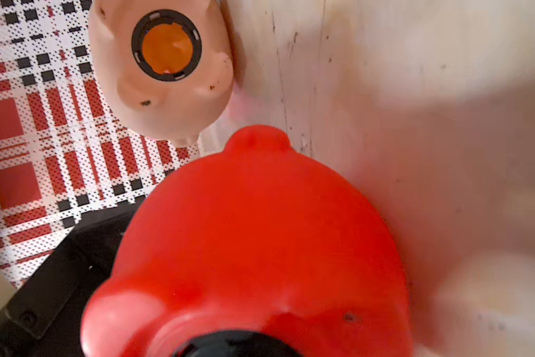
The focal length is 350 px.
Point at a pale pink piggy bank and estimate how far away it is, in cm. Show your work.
Pixel: (157, 27)
Edges: (95, 72), (227, 34)
Apparent size = sqrt((227 - 95)**2 + (72 - 34)**2) = 137 px
Real size ~ 9.3 cm
Distance from the camera = focal length * real size / apparent size = 350 * 9.3 / 137 = 23.8 cm
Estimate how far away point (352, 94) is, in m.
0.132
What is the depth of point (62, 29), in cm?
69.3
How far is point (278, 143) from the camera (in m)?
0.135
